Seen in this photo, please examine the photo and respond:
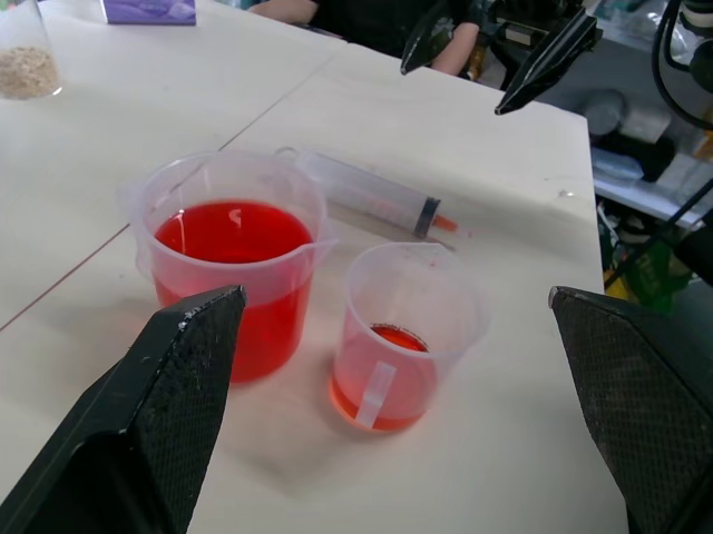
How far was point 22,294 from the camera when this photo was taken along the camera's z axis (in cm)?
26.2

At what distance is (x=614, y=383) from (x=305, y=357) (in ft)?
0.693

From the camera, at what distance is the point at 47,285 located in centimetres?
26.9

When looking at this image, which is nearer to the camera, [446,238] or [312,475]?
[312,475]

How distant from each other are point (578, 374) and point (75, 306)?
277 millimetres

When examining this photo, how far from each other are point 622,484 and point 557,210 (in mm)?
418

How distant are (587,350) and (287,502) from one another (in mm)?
177

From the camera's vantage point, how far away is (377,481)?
0.743ft

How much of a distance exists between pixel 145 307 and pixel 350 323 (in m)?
0.142

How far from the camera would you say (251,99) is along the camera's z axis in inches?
19.10

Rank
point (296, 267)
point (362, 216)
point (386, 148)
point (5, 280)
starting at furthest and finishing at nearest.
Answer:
point (386, 148), point (362, 216), point (5, 280), point (296, 267)

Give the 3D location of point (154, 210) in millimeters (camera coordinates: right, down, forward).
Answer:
(-105, -30, 224)

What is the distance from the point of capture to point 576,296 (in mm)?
91

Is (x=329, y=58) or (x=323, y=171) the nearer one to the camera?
(x=323, y=171)

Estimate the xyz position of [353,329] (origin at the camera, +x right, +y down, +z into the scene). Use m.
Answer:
(-0.002, 0.029, 0.210)

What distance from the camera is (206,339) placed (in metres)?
0.078

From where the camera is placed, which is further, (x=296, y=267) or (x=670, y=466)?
(x=296, y=267)

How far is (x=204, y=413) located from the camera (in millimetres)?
76

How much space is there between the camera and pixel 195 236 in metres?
0.246

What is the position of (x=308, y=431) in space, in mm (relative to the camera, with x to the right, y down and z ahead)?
(-27, 88, 238)

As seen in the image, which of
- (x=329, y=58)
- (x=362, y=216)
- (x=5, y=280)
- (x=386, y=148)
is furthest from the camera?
(x=329, y=58)

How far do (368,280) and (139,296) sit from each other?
147mm

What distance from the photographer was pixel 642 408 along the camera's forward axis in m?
0.069
